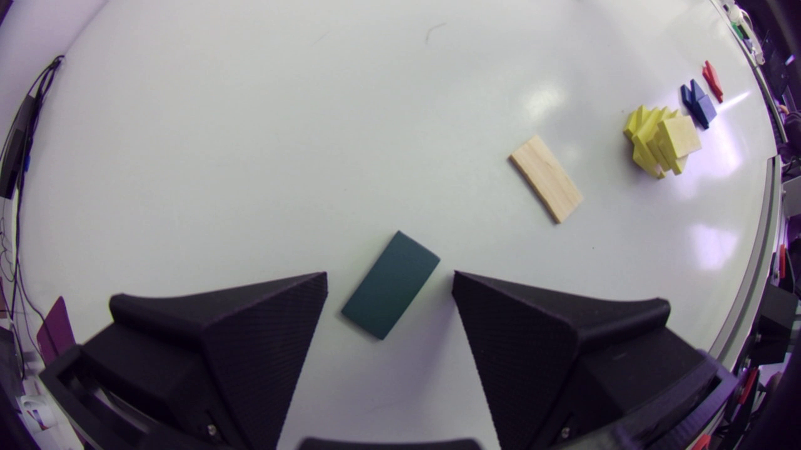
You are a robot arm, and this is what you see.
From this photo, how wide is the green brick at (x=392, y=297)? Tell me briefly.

That'd be about 0.022 metres.

